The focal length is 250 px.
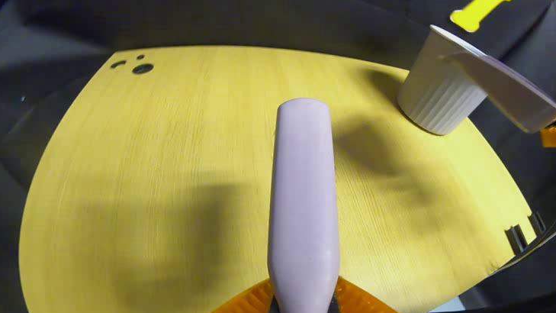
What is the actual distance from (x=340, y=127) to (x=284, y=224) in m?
0.36

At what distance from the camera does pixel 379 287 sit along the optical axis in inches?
9.63

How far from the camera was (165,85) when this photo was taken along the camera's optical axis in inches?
17.58

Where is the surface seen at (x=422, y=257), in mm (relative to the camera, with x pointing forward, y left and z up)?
(279, -206, -166)

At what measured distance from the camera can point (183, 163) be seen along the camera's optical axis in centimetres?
32.7

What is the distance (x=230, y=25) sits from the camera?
56.5cm

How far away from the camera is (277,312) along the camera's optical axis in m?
0.09

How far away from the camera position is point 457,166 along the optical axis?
440 millimetres

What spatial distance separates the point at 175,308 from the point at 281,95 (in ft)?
1.46

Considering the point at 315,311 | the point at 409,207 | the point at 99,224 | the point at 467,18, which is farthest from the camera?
the point at 467,18

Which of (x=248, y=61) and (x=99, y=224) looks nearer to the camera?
(x=99, y=224)

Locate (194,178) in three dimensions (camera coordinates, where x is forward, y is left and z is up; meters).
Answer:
(0.315, 0.114, -0.032)

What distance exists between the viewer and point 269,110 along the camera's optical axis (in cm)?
44.0

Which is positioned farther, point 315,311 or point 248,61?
point 248,61

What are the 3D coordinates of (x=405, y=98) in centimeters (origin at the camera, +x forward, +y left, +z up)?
(51.7, -30.4, 16.5)

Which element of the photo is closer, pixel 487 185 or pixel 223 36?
pixel 487 185

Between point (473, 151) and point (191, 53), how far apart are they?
807mm

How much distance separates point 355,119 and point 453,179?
0.25m

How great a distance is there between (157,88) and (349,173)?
0.41 metres

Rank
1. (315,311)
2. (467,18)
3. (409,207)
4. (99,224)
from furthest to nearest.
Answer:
(467,18) → (409,207) → (99,224) → (315,311)

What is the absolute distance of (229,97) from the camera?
17.65 inches

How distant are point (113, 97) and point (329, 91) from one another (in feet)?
1.53

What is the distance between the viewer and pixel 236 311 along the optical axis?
94mm
